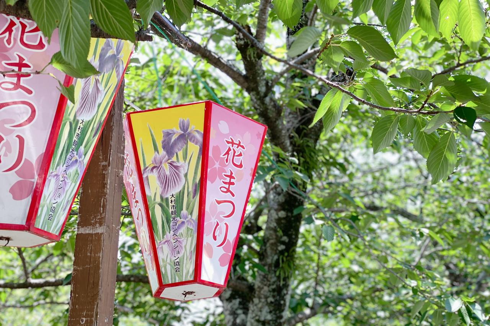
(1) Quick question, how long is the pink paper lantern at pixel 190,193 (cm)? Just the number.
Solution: 39
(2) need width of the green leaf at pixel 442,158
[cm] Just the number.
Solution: 5
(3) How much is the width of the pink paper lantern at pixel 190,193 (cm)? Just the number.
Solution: 24
